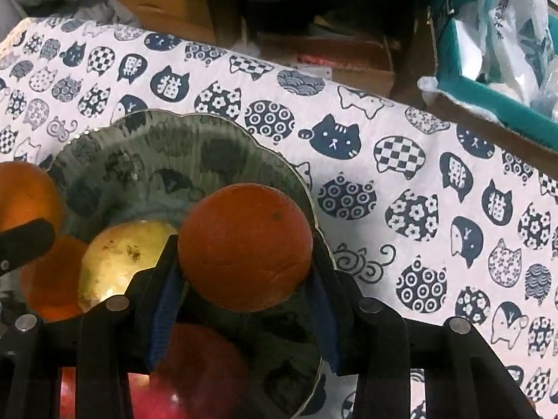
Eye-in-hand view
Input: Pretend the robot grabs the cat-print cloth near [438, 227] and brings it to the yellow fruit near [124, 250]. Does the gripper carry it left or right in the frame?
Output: left
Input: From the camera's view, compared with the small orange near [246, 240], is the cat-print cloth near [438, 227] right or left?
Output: right
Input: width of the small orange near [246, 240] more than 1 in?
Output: yep
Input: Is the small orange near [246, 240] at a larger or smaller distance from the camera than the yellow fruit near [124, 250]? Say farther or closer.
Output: closer
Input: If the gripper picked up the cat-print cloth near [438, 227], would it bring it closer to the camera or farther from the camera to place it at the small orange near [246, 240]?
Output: closer
